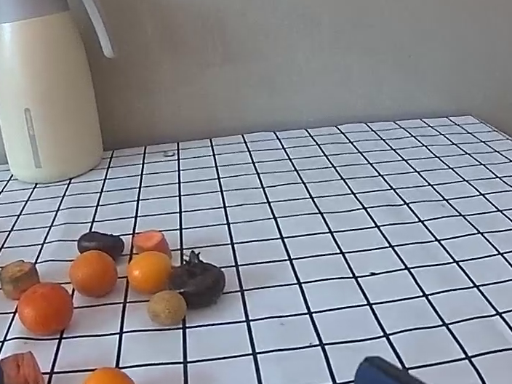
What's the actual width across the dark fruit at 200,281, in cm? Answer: Maybe 3.9 cm.
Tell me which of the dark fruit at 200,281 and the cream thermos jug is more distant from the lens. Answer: My answer is the cream thermos jug.
